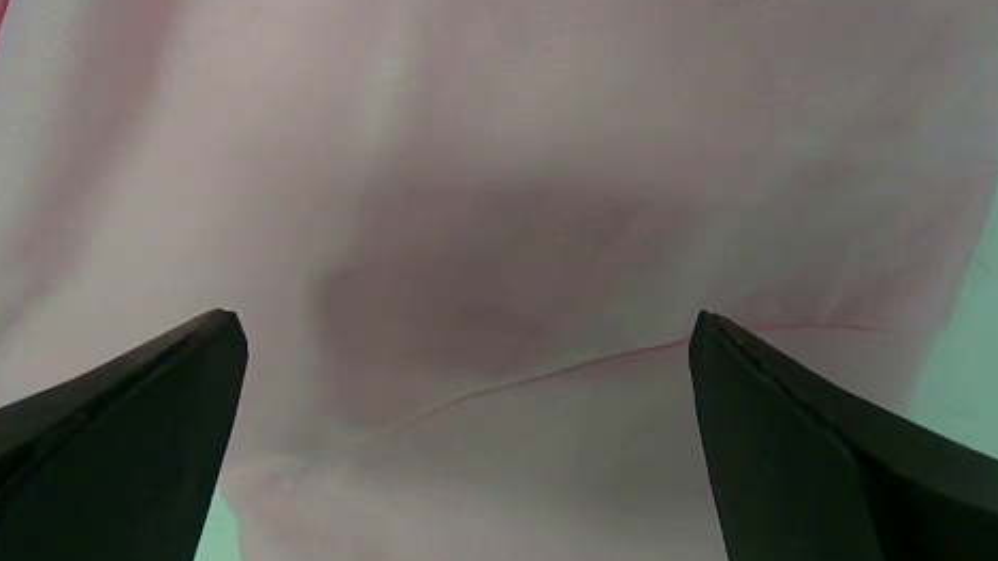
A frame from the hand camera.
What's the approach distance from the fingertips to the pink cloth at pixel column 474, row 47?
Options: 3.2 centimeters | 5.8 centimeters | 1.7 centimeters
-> 5.8 centimeters
